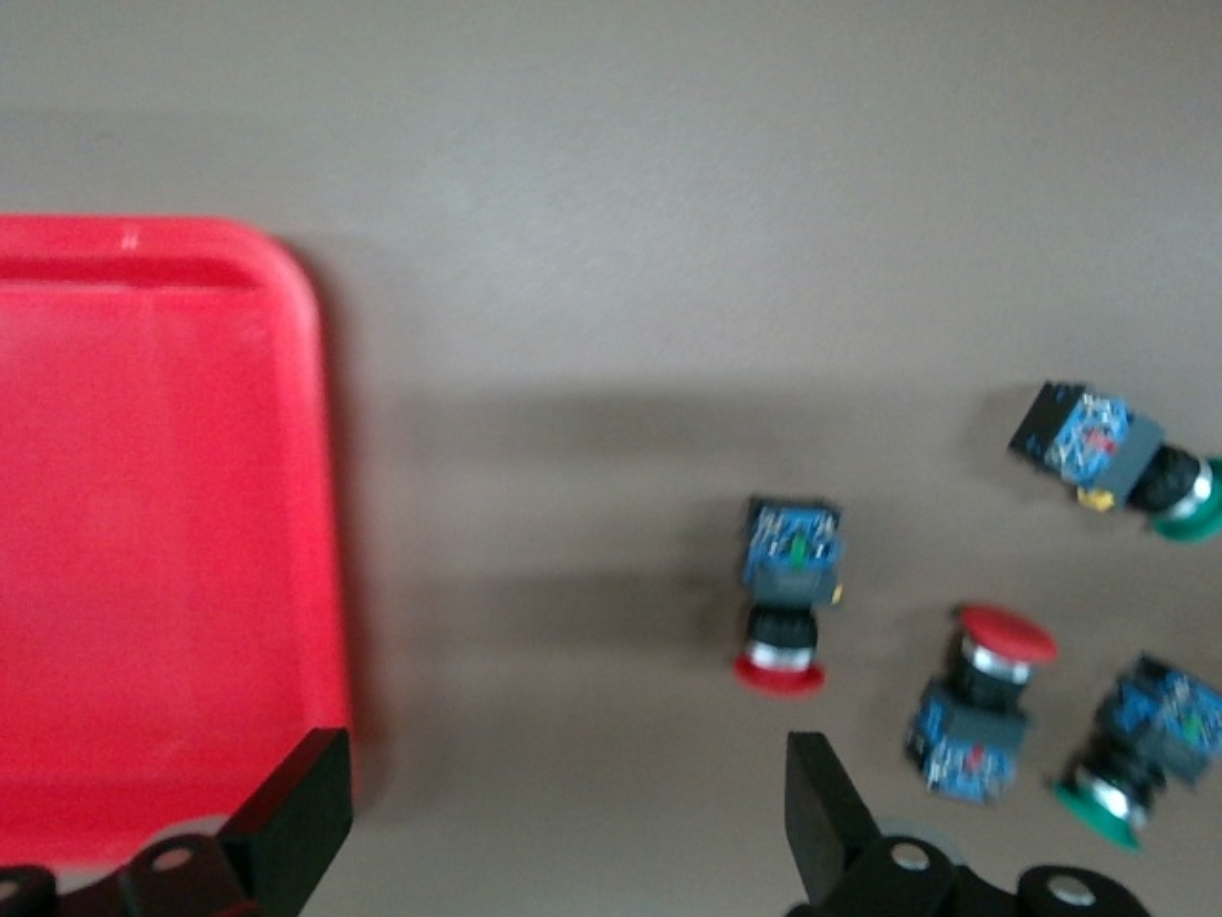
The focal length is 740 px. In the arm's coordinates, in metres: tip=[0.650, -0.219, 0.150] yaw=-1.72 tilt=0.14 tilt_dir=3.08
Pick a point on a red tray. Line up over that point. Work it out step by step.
Red tray: at (172, 621)
Where the gripper would land: (588, 531)
Gap right in the image ≈ -0.181 m
Gap up in the image ≈ -0.035 m
Image right, in the arm's axes = (cos(yaw), sin(yaw)) = (cos(-1.72), sin(-1.72)) = (-0.149, -0.989)
Image up, in the arm's axes = (-sin(yaw), cos(yaw)) = (0.989, -0.149)
Move = gap right × image right + gap up × image up = -0.181 × (-0.149, -0.989) + (-0.035) × (0.989, -0.149) = (-0.008, 0.184) m
Target = tip + move = (0.650, -0.219) + (-0.008, 0.184) = (0.642, -0.035) m
Distance to move = √((-0.008)² + 0.184²) = 0.184 m
Lined up before the move (within 0.02 m)? 0.184 ≥ 0.02, so no
